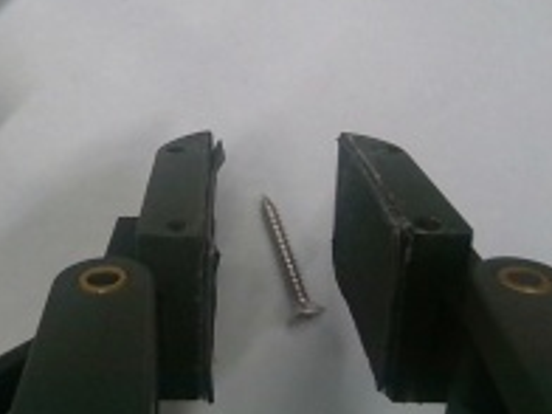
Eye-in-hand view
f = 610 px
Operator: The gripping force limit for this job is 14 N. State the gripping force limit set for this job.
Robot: 14 N
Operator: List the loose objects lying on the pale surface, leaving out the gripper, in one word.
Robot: Screw
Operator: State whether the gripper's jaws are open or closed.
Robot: The gripper's jaws are open.
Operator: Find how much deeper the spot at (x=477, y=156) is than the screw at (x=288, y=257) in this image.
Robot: 2.4 centimetres
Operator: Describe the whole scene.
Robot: A single metal screw lies on a plain, pale surface. The two dark jaws of a gripper are on either side of it, with a gap between them and the screw.
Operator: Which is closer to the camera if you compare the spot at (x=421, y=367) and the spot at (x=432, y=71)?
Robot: The spot at (x=421, y=367)
